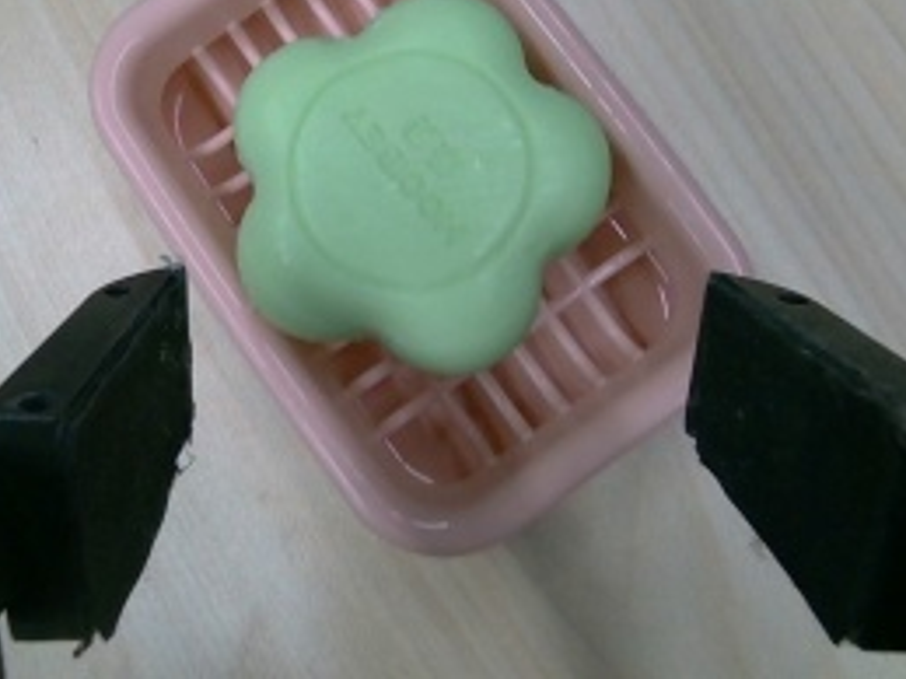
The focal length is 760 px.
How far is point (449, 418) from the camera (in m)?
0.153
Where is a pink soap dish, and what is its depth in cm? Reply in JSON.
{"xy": [453, 456], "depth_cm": 15.0}
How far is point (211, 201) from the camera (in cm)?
15.1
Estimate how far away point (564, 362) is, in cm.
15.5
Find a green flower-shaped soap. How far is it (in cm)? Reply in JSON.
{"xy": [425, 162], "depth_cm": 12.1}
